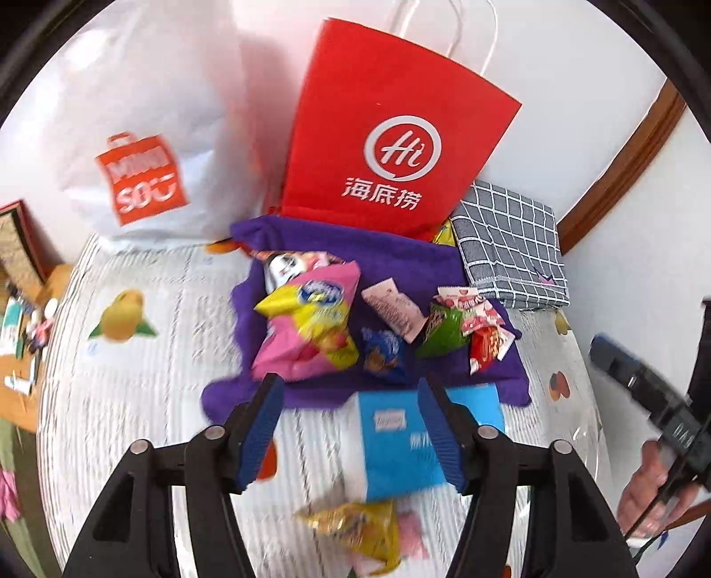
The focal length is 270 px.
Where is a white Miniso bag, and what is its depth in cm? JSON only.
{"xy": [146, 143], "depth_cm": 15.0}
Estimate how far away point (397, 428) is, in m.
0.19
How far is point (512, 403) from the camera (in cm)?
30.4
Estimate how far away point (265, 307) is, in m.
0.22
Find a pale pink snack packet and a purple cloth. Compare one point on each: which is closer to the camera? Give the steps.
Pale pink snack packet: pixel (393, 306), depth: about 30.0 cm
Purple cloth: pixel (421, 267), depth: about 37.7 cm
Comparison: 30.0 < 37.7
Answer: pale pink snack packet
